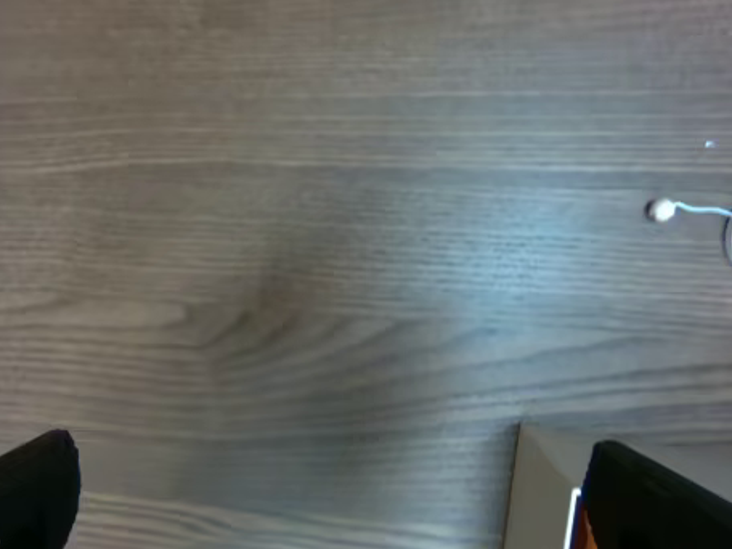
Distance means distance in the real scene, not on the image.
Euclidean point x=456, y=384–point x=76, y=352:
238 millimetres
point x=212, y=243 distance from point x=572, y=174:
216 millimetres
point x=572, y=174 depth estimate:
304 millimetres
point x=137, y=504 to point x=167, y=264 dist:
152 millimetres
point x=76, y=352 observed depth:
321 millimetres
point x=212, y=243 depth estimate:
316 millimetres
point x=137, y=504 observed depth:
317 millimetres
sensor-to-point x=493, y=215 distance:
307 millimetres
